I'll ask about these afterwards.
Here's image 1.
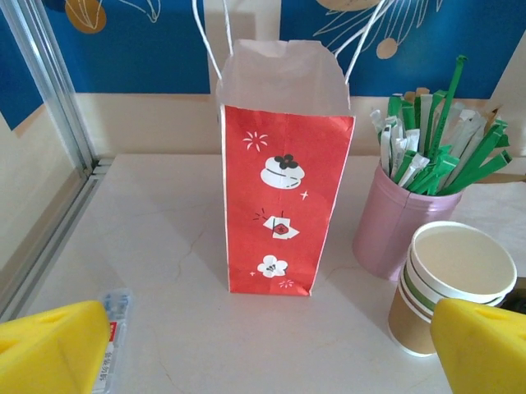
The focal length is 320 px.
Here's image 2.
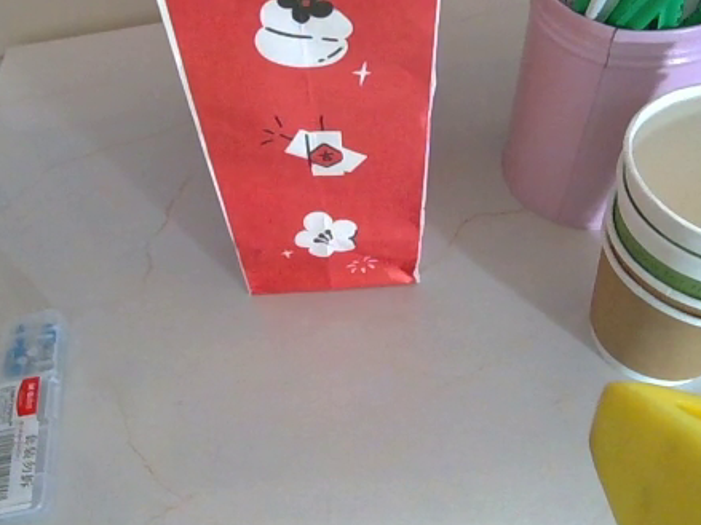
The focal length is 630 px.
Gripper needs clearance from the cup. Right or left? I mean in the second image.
Left
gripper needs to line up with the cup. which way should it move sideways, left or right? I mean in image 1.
Right
